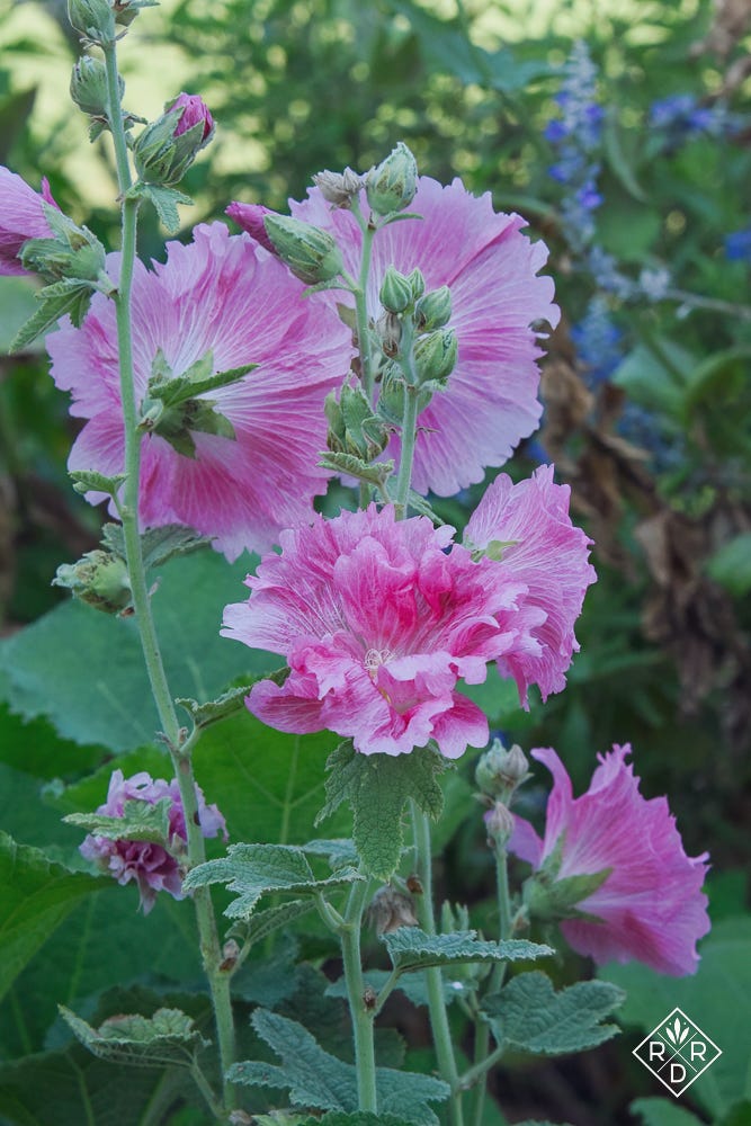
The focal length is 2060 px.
The distance of the pink hollyhock flower at (253, 405) from the surface at (366, 601) is about 101 mm.
The 3D distance between the tall flower stalk at (142, 592) and the surface at (590, 908) comes to 210 mm.
Measured from the camera, the tall flower stalk at (142, 592) is 622 mm away.
The depth at the pink hollyhock flower at (253, 405) is 653 mm.
The surface at (417, 265) and the surface at (427, 726) are 179 mm apart.
